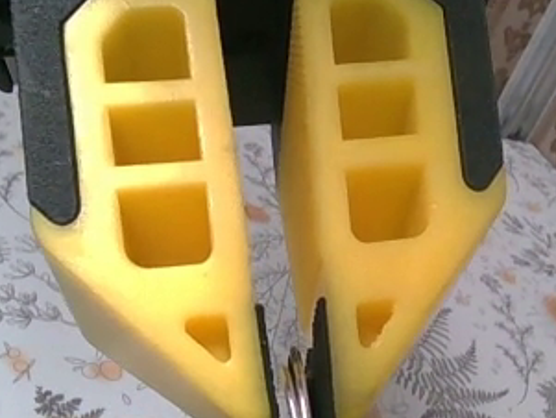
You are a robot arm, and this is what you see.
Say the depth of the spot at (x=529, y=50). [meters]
Roughly 0.823 m.
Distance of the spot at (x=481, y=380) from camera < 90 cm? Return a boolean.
True
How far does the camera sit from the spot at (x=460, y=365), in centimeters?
Roughly 45.9 cm.
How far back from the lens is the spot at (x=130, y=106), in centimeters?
Roughly 9.3 cm.
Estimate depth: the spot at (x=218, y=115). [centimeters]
Roughly 9.4 cm.
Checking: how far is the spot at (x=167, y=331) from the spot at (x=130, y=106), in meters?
Roughly 0.029 m.
